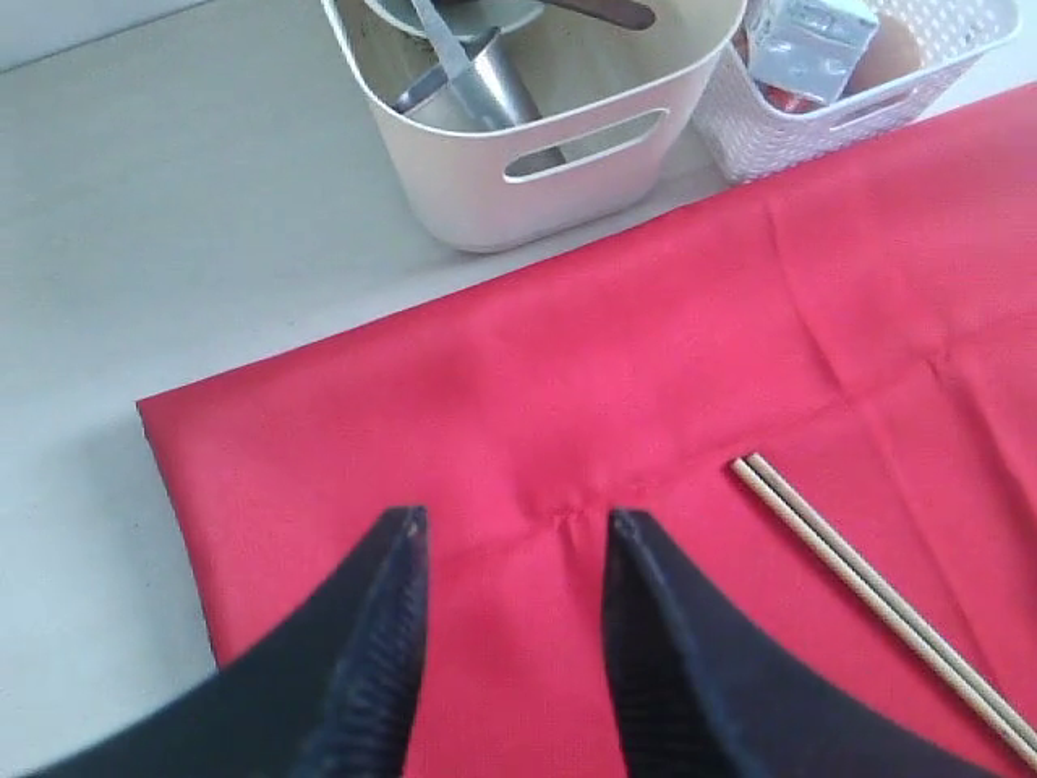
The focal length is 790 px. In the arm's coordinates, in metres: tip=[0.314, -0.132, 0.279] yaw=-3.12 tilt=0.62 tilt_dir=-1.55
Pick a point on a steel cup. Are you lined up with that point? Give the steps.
Steel cup: pixel (488, 83)
Where the gripper would land if it went straight down: (515, 564)
Offset right in the picture ~ -0.014 m
Offset up in the picture ~ 0.232 m
Picture right, in the arm's axes = (cos(yaw), sin(yaw)) = (cos(-3.12), sin(-3.12)) = (-1.000, -0.022)
Picture up, in the arm's axes = (-sin(yaw), cos(yaw)) = (0.022, -1.000)
Move = offset right * picture right + offset up * picture up = -0.014 * (-1.000, -0.022) + 0.232 * (0.022, -1.000) = (0.019, -0.232) m
Goal = tip + move = (0.314, -0.132) + (0.019, -0.232) = (0.333, -0.364) m
Length of the move = sqrt(0.019**2 + (-0.232)**2) = 0.233 m
Lined up (within 0.02 m)? 0.233 >= 0.02, so no
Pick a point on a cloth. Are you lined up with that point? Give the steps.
Cloth: pixel (567, 407)
Where the gripper would land if it went straight down: (515, 564)
Offset right in the picture ~ 0.028 m
Offset up in the picture ~ 0.081 m
Picture right, in the arm's axes = (cos(yaw), sin(yaw)) = (cos(-3.12), sin(-3.12)) = (-1.000, -0.022)
Picture up, in the arm's axes = (-sin(yaw), cos(yaw)) = (0.022, -1.000)
Move = offset right * picture right + offset up * picture up = 0.028 * (-1.000, -0.022) + 0.081 * (0.022, -1.000) = (-0.026, -0.082) m
Goal = tip + move = (0.314, -0.132) + (-0.026, -0.082) = (0.288, -0.214) m
Length of the move = sqrt((-0.026)**2 + (-0.082)**2) = 0.086 m
Lined up (within 0.02 m)? 0.086 >= 0.02, so no
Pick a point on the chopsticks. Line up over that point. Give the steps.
Chopsticks: pixel (875, 602)
Where the gripper would land if it went straight down: (515, 564)
Offset right in the picture ~ 0.180 m
Offset up in the picture ~ -0.018 m
Picture right, in the arm's axes = (cos(yaw), sin(yaw)) = (cos(-3.12), sin(-3.12)) = (-1.000, -0.022)
Picture up, in the arm's axes = (-sin(yaw), cos(yaw)) = (0.022, -1.000)
Move = offset right * picture right + offset up * picture up = 0.180 * (-1.000, -0.022) + (-0.018) * (0.022, -1.000) = (-0.180, 0.014) m
Goal = tip + move = (0.314, -0.132) + (-0.180, 0.014) = (0.134, -0.118) m
Length of the move = sqrt((-0.180)**2 + 0.014**2) = 0.181 m
Lined up already (within 0.02 m)? 0.181 >= 0.02, so no
